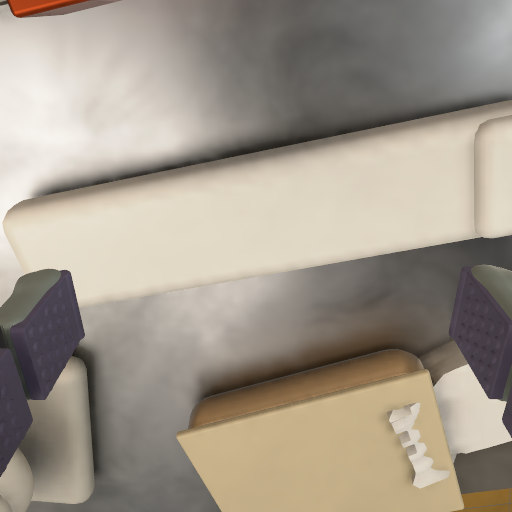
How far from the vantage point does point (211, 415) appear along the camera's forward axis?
292mm

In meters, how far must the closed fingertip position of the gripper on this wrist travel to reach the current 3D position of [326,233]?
0.097

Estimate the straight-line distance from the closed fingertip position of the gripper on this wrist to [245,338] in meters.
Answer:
0.157

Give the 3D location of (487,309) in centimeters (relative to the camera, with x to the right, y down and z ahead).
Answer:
(5.6, 1.3, 11.7)

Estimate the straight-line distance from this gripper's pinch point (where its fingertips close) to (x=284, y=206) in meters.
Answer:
0.090

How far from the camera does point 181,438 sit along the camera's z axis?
11.32 inches

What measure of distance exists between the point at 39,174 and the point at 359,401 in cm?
20.8

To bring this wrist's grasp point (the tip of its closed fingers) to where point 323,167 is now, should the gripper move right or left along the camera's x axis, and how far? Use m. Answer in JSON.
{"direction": "right", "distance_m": 0.027}

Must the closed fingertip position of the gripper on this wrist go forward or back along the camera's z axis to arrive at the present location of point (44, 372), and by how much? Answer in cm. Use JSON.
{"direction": "back", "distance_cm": 2.0}

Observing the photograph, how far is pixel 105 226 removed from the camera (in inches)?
8.98

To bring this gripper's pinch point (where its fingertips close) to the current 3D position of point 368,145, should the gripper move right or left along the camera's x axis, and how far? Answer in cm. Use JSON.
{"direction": "right", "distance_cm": 4.6}

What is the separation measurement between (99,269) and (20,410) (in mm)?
135

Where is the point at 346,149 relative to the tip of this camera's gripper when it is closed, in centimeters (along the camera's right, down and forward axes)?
(3.7, -5.9, 7.4)

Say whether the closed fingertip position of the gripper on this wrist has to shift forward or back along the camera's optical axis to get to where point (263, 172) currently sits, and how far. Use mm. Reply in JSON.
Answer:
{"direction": "forward", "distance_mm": 77}

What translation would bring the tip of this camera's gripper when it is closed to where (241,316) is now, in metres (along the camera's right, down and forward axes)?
(-0.011, 0.023, 0.145)

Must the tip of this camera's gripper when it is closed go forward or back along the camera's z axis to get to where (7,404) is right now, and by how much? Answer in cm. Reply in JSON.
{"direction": "back", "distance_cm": 3.6}

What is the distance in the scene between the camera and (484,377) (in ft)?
0.394

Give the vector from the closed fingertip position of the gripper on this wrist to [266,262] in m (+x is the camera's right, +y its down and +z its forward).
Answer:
(0.003, -0.009, 0.096)

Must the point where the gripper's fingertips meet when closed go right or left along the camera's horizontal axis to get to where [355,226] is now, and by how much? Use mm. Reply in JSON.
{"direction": "right", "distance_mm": 44}

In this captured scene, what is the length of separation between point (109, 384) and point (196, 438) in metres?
0.067
